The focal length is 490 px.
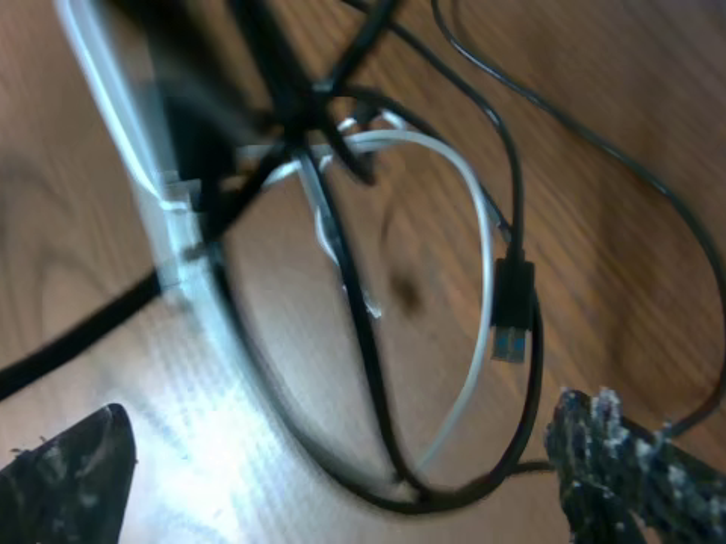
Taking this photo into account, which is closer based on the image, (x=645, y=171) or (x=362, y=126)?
(x=645, y=171)

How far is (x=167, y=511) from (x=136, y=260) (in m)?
0.17

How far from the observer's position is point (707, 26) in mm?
301

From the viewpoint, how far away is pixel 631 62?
304 millimetres

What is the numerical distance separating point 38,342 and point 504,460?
325mm

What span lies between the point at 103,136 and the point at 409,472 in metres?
0.33

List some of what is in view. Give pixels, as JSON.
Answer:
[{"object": "white cable", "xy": [487, 266]}, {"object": "black plug-ended cable", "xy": [511, 309]}]

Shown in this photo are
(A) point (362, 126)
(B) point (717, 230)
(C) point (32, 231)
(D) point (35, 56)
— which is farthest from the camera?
(D) point (35, 56)

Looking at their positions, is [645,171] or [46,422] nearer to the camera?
[645,171]

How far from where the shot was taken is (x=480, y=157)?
0.31m

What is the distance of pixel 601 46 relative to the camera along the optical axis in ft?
1.02

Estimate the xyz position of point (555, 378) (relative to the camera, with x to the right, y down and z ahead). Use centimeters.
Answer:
(10.5, 5.8, 27.7)

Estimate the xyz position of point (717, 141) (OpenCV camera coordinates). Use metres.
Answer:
(0.198, -0.073, 0.287)

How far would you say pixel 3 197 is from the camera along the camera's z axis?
37.2cm

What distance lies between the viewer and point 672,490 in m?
0.07

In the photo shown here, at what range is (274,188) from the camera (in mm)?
330

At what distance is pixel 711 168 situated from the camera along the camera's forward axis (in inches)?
11.21

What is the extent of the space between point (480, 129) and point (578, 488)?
26.0 cm
